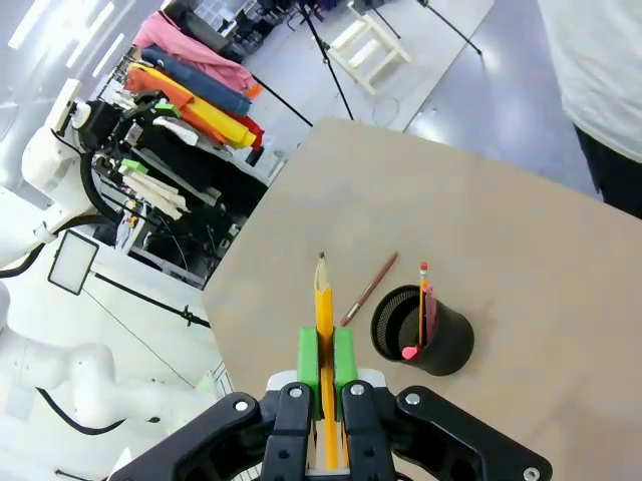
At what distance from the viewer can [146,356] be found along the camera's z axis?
50.76 inches

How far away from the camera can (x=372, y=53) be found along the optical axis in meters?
2.755

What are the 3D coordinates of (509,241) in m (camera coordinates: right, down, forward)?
(0.237, -0.009, 0.420)

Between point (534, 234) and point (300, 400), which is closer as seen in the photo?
point (300, 400)

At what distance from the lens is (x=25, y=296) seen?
1.088m

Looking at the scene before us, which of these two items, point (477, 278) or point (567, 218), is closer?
point (567, 218)

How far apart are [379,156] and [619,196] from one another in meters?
0.475

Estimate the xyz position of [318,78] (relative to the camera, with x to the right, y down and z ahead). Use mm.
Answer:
(-34, -1757, 3493)

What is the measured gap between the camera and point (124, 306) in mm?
1220

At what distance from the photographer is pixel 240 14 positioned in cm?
549.3

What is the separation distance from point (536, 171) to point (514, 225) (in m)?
1.249

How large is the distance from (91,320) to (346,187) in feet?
3.814

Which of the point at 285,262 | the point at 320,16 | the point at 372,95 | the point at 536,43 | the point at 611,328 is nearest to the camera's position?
the point at 611,328

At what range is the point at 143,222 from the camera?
273.5cm

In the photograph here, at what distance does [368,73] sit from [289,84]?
4.982 ft

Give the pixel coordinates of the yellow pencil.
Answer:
(323, 295)

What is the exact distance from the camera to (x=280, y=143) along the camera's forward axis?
11.112 ft

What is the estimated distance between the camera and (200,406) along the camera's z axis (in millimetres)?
878
